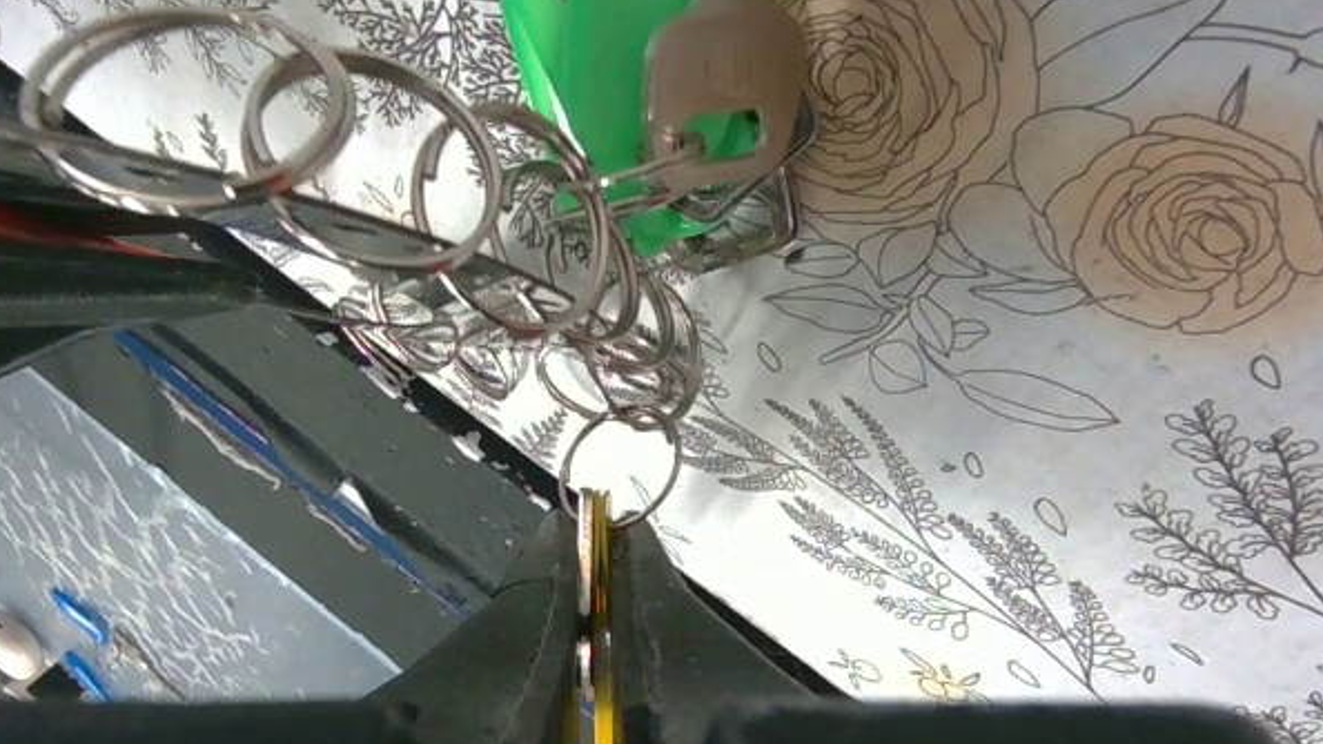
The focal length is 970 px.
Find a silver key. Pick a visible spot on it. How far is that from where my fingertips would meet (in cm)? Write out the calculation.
Where the fingertips would meet: at (598, 528), depth: about 14.9 cm
Silver key: at (729, 47), depth: about 11.2 cm
Ahead = object depth - fingertip depth = 11.2 - 14.9 = -3.7 cm
Right of the fingertips: about 1.5 cm
Down from the fingertips: about -6.0 cm
Total distance = sqrt(ahead^2 + right^2 + down^2) = sqrt((-3.7)^2 + 1.5^2 + (-6.0)^2) = 7.2 cm
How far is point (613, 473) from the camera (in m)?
0.192
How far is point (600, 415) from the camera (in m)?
0.176
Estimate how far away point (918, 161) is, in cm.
12.0
